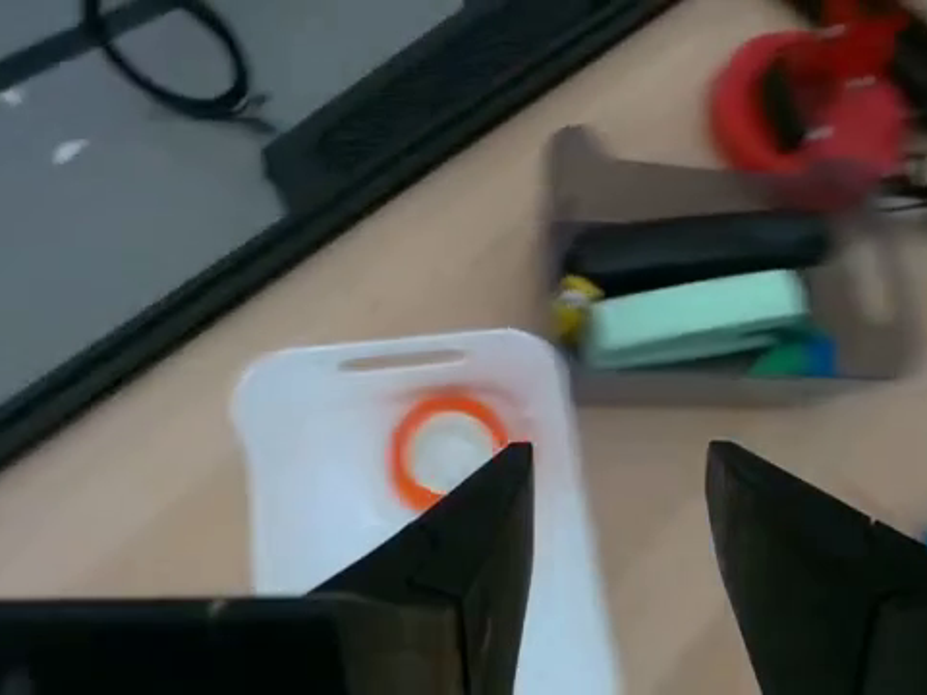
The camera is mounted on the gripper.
[request] The white plastic bin @ 304,491, relative to the gripper: left side or right side?
[reply] left
[request] How far ahead of the fingertips, along the gripper's axis, is the white plastic bin @ 304,491 (meters)?
[reply] 0.164
[request] How much up or down, in gripper terms, separates the jaws' aim from the white plastic bin @ 304,491 (meters)? Positive means down.
[reply] 0.110
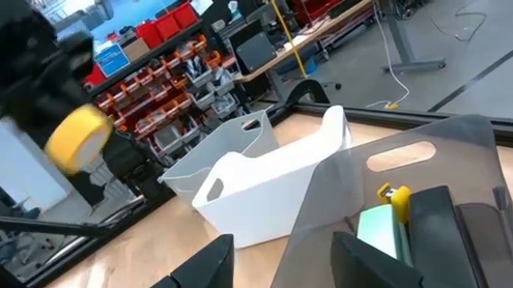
[request] The grey bin @ 492,240, relative to the gripper: left side or right side?
[reply] right
[request] How far ahead of the fingertips, along the gripper's axis, is the grey bin @ 492,240 (meters)?
[reply] 0.121
